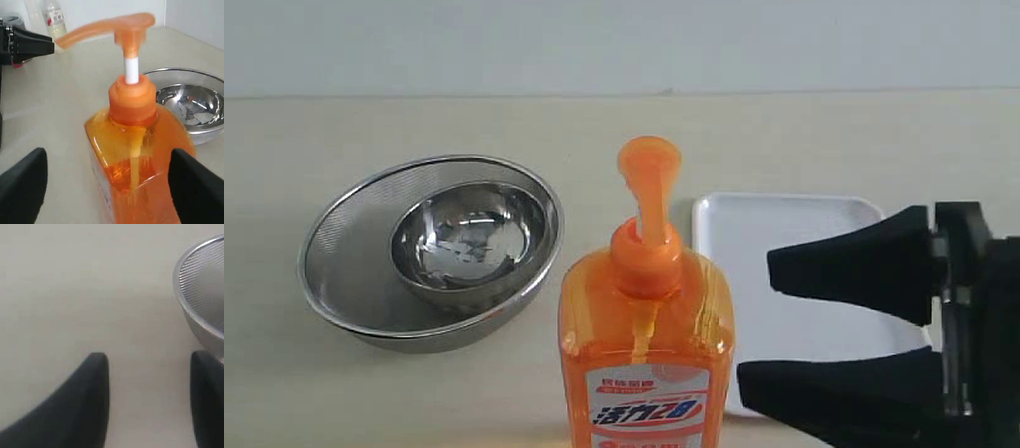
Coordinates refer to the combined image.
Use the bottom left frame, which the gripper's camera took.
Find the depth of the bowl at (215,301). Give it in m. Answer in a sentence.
The image puts the bowl at (215,301) at a depth of 0.266 metres.
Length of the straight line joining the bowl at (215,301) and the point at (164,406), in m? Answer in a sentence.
The distance from the bowl at (215,301) to the point at (164,406) is 0.095 metres.
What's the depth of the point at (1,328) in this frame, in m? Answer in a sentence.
The distance between the lens and the point at (1,328) is 0.393 metres.
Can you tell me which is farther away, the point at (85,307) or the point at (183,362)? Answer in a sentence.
Between the point at (85,307) and the point at (183,362), the one lying at greater depth is the point at (85,307).
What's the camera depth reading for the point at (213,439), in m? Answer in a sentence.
The point at (213,439) has a depth from the camera of 0.084 metres.
